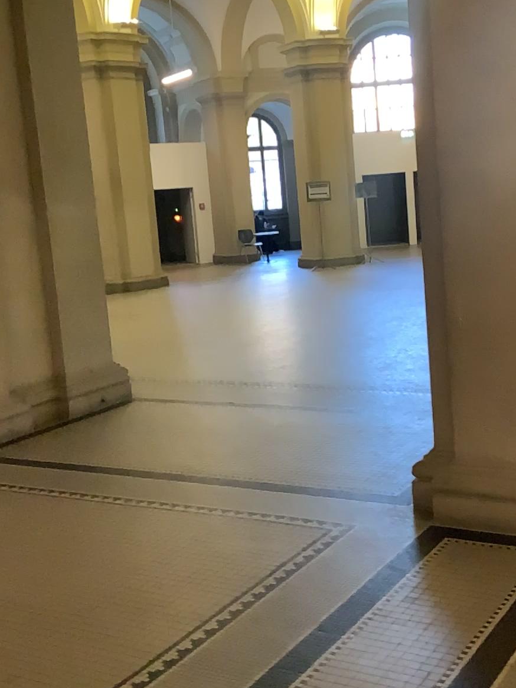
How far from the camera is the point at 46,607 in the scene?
3843mm

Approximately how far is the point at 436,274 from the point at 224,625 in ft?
5.87

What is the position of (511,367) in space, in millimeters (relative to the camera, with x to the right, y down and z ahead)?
(1129, 107, 4134)

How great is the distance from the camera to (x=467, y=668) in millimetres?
3014

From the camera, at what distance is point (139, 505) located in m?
4.98

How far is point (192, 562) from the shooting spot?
4162 millimetres

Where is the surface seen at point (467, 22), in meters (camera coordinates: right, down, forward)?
(0.90, -1.38, 3.95)

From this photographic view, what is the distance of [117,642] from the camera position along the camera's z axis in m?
3.47

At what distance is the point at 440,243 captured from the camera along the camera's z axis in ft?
13.8

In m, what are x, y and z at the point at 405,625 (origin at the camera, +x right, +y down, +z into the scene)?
(0.53, 1.00, 3.38)

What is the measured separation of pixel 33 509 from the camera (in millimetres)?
5071

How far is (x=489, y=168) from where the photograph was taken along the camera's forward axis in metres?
4.03

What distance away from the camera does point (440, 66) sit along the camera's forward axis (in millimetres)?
4044
